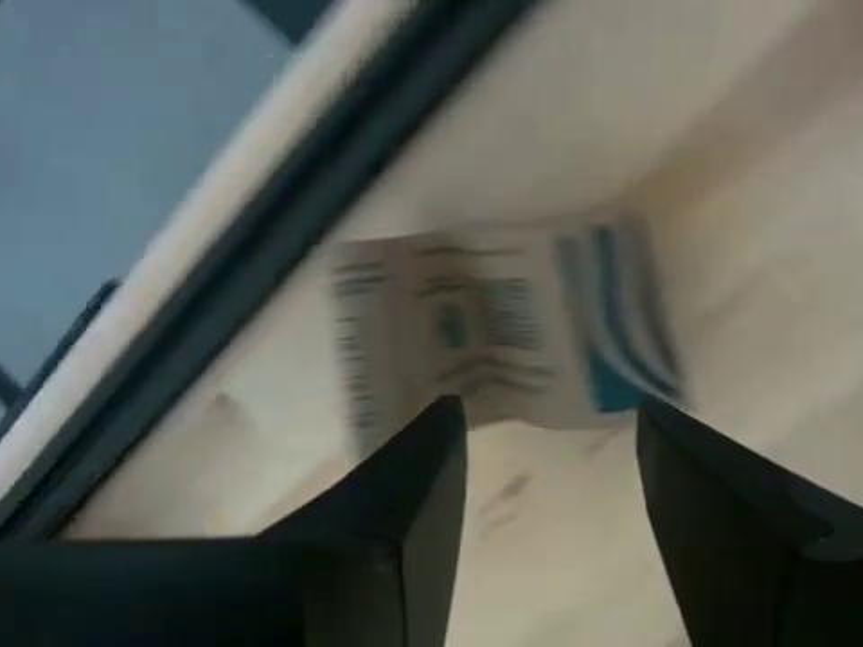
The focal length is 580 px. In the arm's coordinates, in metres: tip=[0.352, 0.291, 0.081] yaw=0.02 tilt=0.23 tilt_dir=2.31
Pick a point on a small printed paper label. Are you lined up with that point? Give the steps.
Small printed paper label: pixel (495, 342)
Going straight down, the gripper lands at: (574, 368)
Gap right in the picture ≈ -0.022 m
Gap up in the picture ≈ 0.005 m
Picture right, in the arm's axes = (cos(yaw), sin(yaw)) = (cos(0.02), sin(0.02)) = (1.000, 0.020)
Picture up, in the arm's axes = (-sin(yaw), cos(yaw)) = (-0.020, 1.000)
Move = gap right × picture right + gap up × picture up = -0.022 × (1.000, 0.020) + 0.005 × (-0.020, 1.000) = (-0.022, 0.005) m
New position = tip + move = (0.352, 0.291) + (-0.022, 0.005) = (0.330, 0.296) m
Length of the move = √((-0.022)² + 0.005²) = 0.023 m
Lined up (within 0.02 m)? 0.023 ≥ 0.02, so no
